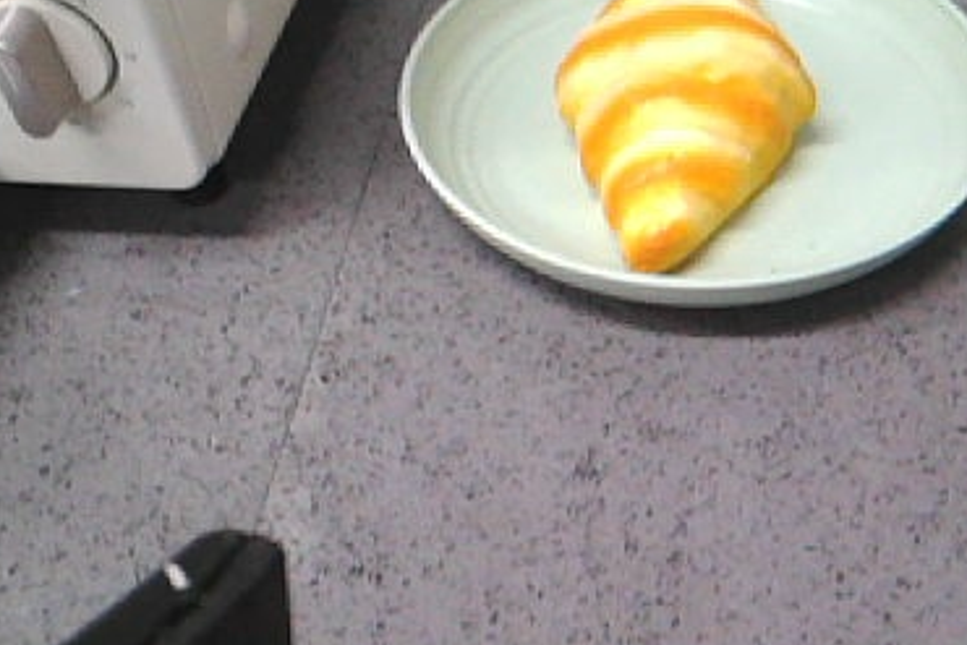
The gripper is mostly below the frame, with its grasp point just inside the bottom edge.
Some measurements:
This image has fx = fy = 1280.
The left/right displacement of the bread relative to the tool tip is one centimetre right.
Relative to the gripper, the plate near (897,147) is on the right.
